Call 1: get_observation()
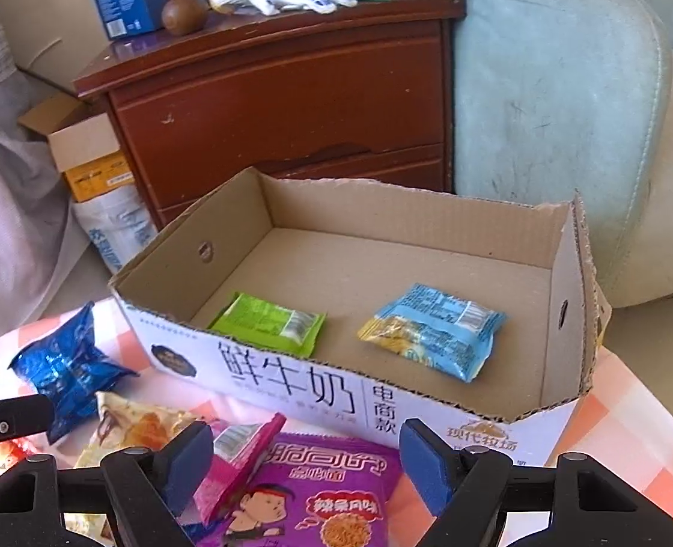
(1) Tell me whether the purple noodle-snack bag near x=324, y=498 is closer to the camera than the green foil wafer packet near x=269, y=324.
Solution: yes
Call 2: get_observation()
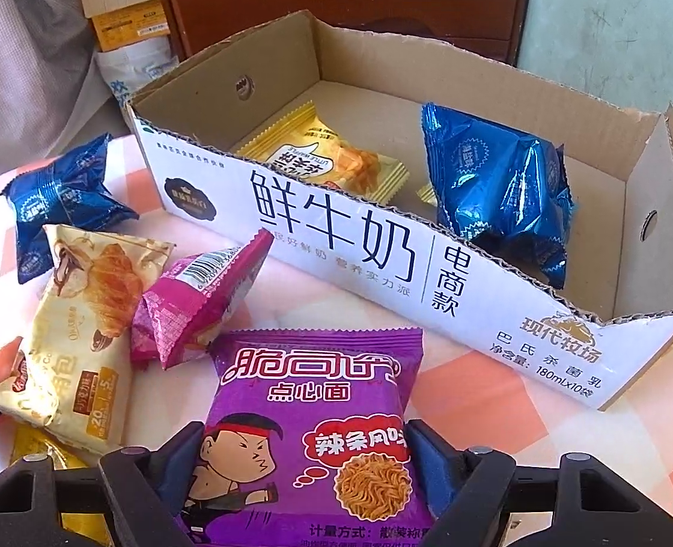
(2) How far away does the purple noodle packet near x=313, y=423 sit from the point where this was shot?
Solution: The purple noodle packet near x=313, y=423 sits about 0.120 m away.
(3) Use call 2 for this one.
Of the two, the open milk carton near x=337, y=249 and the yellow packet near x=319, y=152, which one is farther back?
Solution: My answer is the yellow packet.
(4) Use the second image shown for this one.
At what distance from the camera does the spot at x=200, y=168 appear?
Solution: 0.220 m, roughly.
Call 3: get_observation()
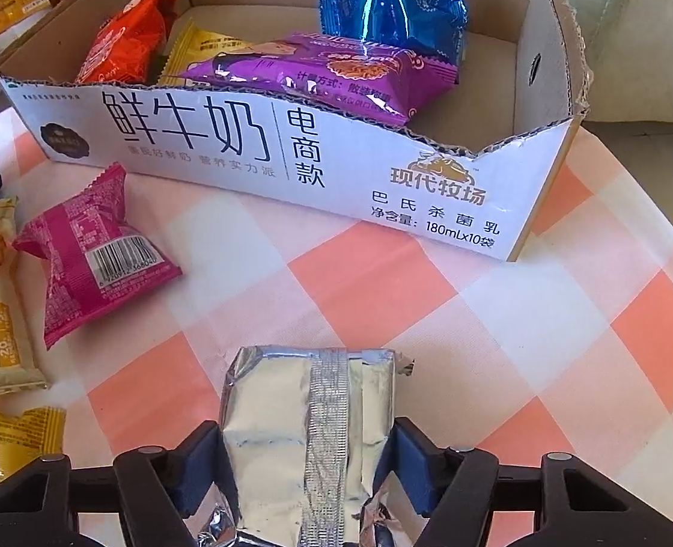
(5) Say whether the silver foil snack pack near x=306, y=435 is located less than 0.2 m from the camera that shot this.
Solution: yes
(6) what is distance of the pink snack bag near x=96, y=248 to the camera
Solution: Its depth is about 0.176 m.
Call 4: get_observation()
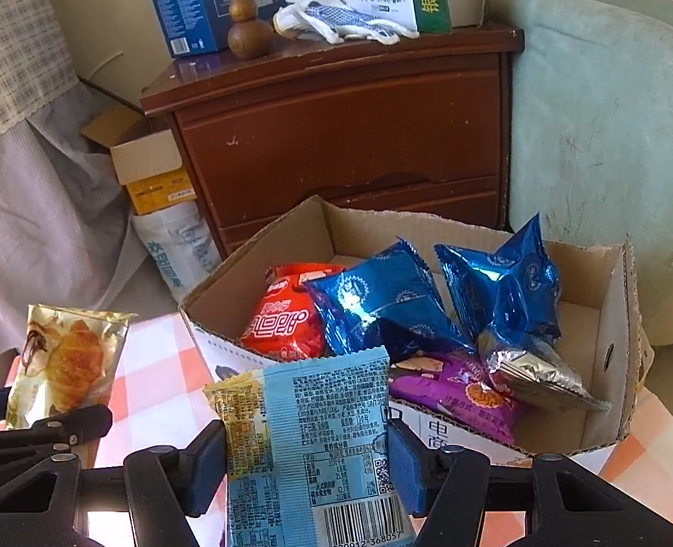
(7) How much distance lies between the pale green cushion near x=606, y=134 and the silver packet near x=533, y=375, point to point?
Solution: approx 0.306 m
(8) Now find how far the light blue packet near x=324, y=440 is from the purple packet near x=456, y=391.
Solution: About 0.117 m.
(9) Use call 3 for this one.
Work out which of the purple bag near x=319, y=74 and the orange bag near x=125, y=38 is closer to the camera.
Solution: The purple bag, I think.
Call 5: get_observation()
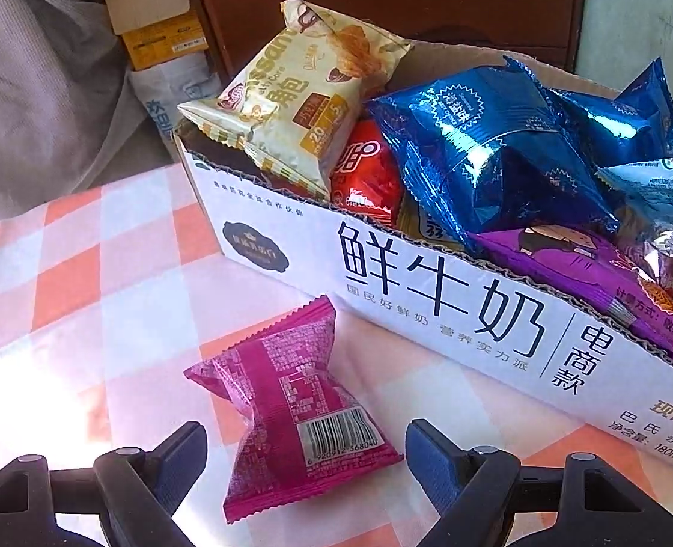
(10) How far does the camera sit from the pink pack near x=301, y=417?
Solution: That's 0.156 m.
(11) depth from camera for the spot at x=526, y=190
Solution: About 0.151 m from the camera.
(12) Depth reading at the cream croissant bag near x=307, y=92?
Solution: Approximately 0.184 m.
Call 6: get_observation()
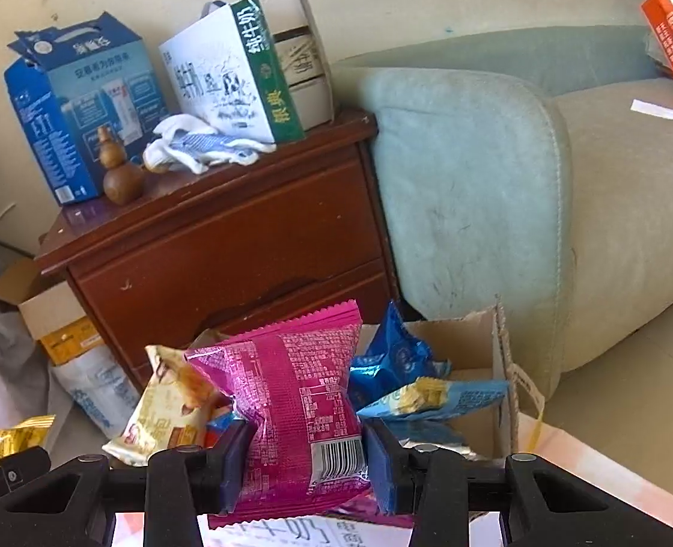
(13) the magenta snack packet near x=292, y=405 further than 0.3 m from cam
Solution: no
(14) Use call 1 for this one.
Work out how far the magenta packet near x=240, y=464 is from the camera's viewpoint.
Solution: Around 0.206 m.
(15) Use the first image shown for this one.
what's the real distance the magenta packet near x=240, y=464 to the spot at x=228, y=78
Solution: It comes to 0.451 m.
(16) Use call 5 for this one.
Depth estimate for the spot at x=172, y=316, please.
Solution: It's roughly 0.229 m from the lens.
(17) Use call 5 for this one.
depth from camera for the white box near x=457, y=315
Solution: 0.164 m.
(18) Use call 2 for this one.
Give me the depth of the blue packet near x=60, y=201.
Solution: The depth is 0.227 m.
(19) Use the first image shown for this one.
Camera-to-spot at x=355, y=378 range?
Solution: Somewhere near 0.216 m.
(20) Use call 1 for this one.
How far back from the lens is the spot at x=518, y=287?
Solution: About 0.336 m.
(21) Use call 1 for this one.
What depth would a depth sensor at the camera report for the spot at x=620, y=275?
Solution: About 0.443 m.
